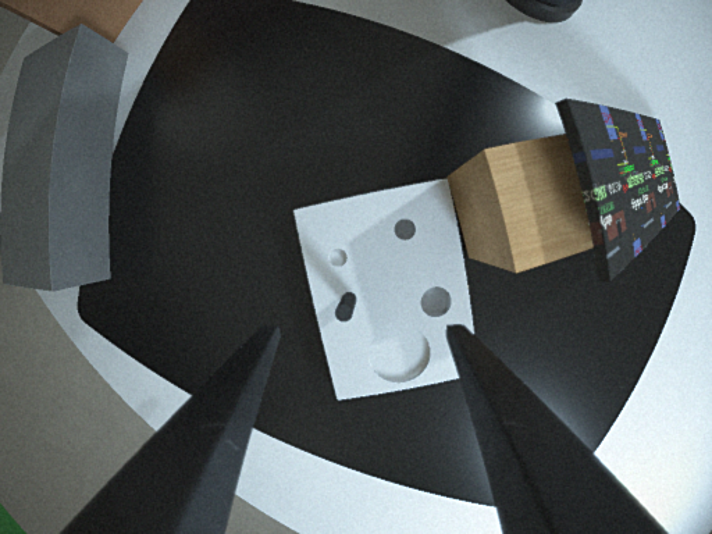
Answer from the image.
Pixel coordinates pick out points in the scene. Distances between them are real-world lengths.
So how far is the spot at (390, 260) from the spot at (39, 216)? 27.7cm.
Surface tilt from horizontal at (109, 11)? 90 deg.
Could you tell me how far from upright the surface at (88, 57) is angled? 0 deg.
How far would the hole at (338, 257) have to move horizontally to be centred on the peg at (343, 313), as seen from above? 2.9cm.
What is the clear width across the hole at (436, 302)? 2.1cm.
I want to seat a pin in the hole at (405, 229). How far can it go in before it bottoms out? 1.1cm.
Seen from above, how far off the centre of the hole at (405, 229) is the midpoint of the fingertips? 4.4cm.
